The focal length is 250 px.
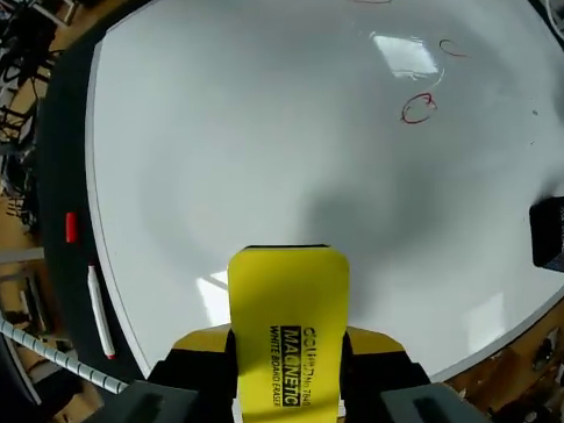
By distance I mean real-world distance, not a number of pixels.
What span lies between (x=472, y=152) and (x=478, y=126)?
34mm

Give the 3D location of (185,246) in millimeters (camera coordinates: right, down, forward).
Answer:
(-86, 31, 206)

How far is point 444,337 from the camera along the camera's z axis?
0.175m

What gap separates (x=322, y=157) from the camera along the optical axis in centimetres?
19.5

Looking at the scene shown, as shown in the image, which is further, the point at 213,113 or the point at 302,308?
the point at 213,113

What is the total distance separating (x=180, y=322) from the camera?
205 millimetres

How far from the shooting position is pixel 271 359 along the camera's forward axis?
84mm

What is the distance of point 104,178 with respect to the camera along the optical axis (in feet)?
0.730

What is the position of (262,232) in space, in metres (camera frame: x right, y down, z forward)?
(-0.016, 0.017, 0.198)

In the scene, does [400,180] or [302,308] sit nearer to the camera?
[302,308]

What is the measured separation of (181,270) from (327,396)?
168 mm

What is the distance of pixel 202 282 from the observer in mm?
203

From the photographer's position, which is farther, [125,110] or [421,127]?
[125,110]

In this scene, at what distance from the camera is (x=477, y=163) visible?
17.7cm

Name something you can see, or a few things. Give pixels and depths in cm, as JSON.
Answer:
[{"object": "eraser", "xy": [288, 328], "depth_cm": 8.4}]

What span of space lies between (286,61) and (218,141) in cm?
10.1

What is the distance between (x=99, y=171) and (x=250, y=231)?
0.198 metres

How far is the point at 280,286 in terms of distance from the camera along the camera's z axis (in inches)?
3.39
